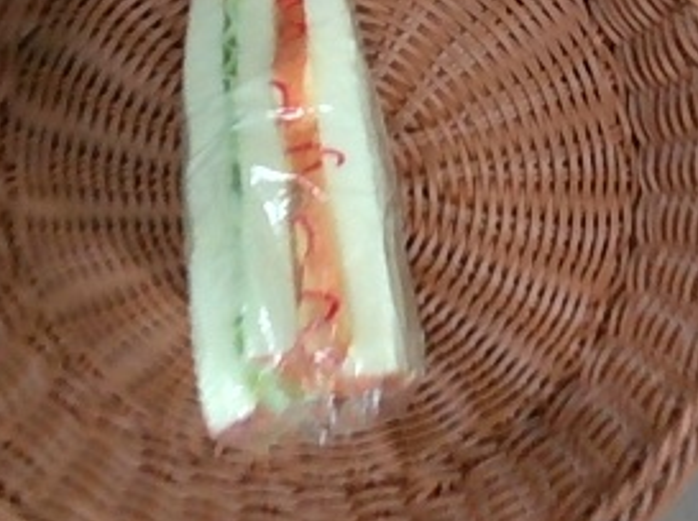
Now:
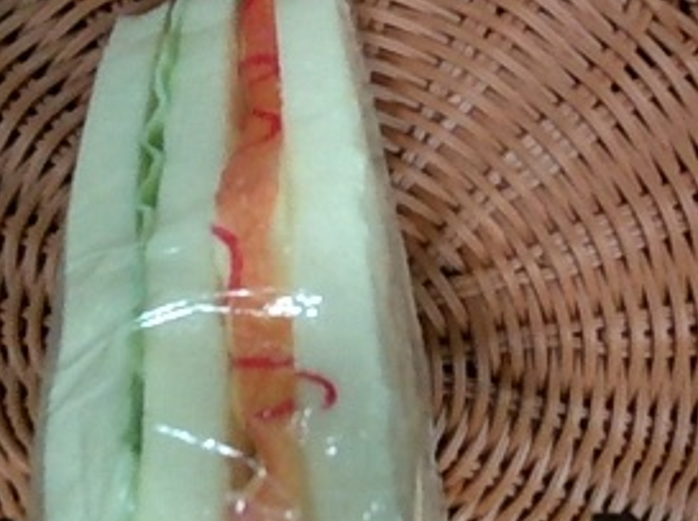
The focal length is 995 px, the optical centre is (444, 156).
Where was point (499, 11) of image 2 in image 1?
out of view
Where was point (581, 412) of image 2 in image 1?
[496, 218]
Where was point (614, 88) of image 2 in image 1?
[508, 11]
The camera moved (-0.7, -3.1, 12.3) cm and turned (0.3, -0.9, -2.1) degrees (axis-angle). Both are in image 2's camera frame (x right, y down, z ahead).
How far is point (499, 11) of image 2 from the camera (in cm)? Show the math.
Match in image 1: out of view, so can't triangulate
Estimated depth ≈ 20.7 cm
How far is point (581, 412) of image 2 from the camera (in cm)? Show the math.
Match in image 1: (496, 218)
Lens distortion: small
Corrected for the turn = (496, 218) rotated by (-0.3, 0.9, 2.1) degrees = (509, 225)
Disparity in y = 225 - 412 = -187 px
Pixels from centre = 225 - 156 = 69 px
Depth = (focal length * move down - pixels from centre * move ahead) / disparity = (995 * (-3.1) - 69 * 12.3) / (-187) = (-3084.5 - 848.7) / (-187) = -3933.2 / (-187) = 21.0 cm
